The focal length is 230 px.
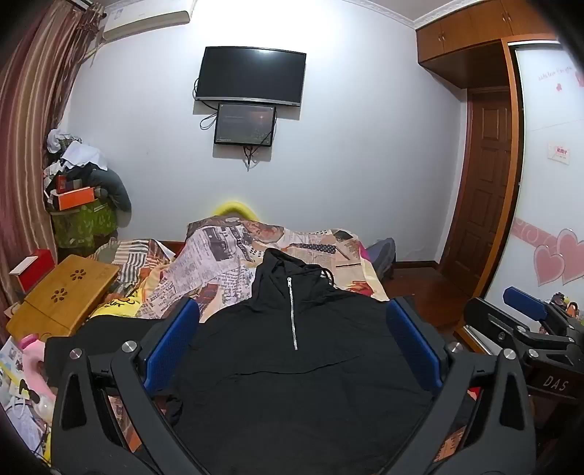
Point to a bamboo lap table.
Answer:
[61,296]

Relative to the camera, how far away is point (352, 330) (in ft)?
1.48

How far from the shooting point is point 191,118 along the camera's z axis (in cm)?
132.3

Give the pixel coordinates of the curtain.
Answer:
[29,146]

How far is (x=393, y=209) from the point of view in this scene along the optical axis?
73.42 inches

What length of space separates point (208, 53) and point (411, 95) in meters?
1.69

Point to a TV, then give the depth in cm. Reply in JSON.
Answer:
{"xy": [252, 76], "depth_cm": 123.3}

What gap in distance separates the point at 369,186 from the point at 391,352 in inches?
62.46

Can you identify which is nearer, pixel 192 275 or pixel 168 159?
pixel 192 275

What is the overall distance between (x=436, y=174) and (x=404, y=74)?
3.315 feet

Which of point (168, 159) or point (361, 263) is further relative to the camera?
point (168, 159)

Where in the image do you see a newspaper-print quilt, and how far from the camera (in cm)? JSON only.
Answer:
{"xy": [226, 255], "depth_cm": 75.1}

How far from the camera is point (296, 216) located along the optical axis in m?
1.73

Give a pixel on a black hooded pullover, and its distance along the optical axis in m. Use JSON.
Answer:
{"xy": [292, 365], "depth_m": 0.366}

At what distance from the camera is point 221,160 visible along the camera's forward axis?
1477 millimetres

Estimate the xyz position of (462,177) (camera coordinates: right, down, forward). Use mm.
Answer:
(1734, -596, 1757)

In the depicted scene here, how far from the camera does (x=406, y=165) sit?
5.687 ft

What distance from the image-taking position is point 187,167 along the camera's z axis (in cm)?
144.5

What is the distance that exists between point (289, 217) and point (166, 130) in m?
1.16

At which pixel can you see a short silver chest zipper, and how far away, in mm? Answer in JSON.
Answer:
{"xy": [292, 314], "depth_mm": 508}

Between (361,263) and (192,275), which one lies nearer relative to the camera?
(192,275)

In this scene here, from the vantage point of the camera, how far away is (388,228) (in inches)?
75.87

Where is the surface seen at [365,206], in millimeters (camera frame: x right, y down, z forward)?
(604, -243, 1805)
